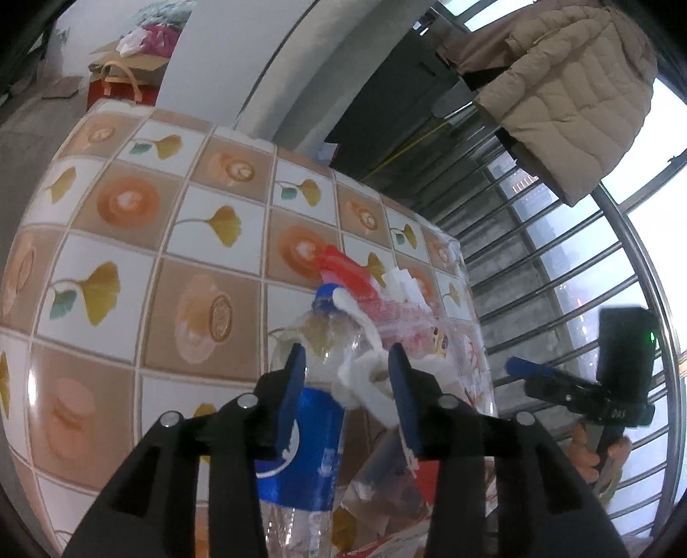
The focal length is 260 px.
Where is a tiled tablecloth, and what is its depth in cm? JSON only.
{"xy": [128, 258], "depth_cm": 16.4}
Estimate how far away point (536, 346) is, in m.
0.900
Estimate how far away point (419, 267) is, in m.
0.431
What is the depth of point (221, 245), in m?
0.229
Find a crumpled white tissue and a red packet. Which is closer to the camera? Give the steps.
Crumpled white tissue: pixel (365, 378), depth ≈ 16.6 cm
Red packet: pixel (348, 266), depth ≈ 27.9 cm
Depths: 16.6 < 27.9
Closer: crumpled white tissue
